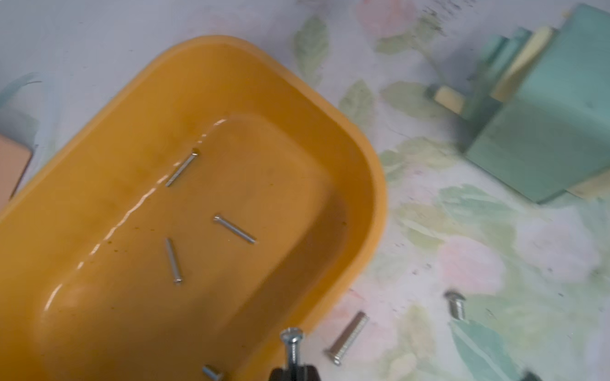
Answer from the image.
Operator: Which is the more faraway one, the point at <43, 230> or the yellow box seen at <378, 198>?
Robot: The point at <43, 230>
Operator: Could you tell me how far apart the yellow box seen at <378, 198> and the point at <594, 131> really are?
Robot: 3.5 in
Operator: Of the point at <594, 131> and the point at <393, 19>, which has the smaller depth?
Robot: The point at <594, 131>
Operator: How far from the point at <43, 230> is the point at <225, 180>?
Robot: 4.8 in
